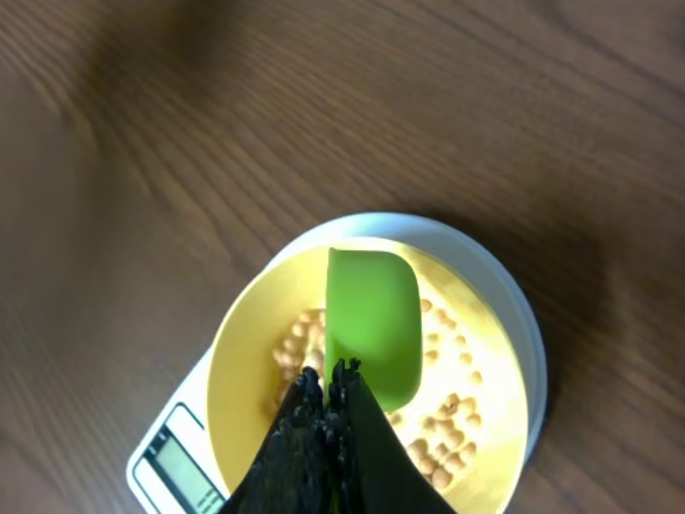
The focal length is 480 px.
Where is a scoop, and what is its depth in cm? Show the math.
Pixel: (372, 291)
Endpoints: (327, 329), (420, 331)
Size in pixels = √((420 − 327)² + (331 − 329)²) = 93 px
True size ≈ 2.3 cm
Depth = focal length × true size / size in pixels = 480 × 2.3 / 93 = 11.9 cm
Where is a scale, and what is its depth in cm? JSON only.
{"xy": [175, 479], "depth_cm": 25.9}
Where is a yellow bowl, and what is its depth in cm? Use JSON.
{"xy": [283, 292], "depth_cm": 20.8}
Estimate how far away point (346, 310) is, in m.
0.111
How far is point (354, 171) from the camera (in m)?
0.288
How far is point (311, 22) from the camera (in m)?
0.329
